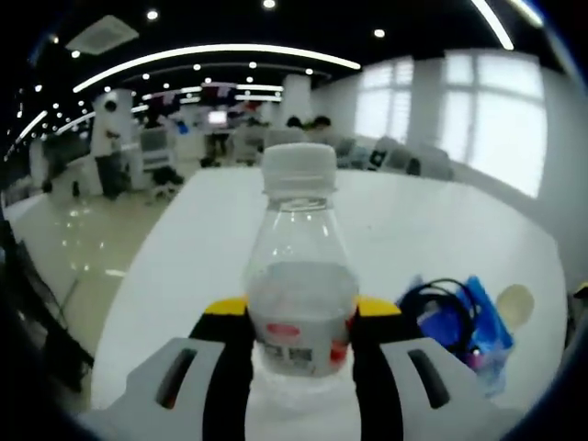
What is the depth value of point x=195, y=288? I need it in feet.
0.7 feet.
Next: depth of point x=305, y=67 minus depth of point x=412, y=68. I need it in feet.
6.3 feet.
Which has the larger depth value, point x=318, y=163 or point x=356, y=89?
Point x=356, y=89.
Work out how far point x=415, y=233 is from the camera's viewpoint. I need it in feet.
1.4 feet.
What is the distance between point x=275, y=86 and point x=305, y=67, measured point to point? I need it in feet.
3.9 feet.
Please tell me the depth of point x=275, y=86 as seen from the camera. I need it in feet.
16.3 feet.
